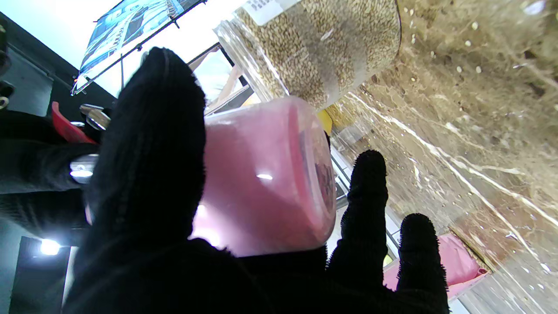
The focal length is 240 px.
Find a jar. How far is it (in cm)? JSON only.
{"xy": [318, 47], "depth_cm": 12.5}
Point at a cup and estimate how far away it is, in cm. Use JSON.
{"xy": [262, 175], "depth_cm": 8.6}
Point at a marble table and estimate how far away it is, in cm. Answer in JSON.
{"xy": [480, 87], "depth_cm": 11.2}
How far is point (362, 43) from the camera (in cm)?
13.0
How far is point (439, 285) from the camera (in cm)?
11.1
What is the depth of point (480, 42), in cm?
9.8
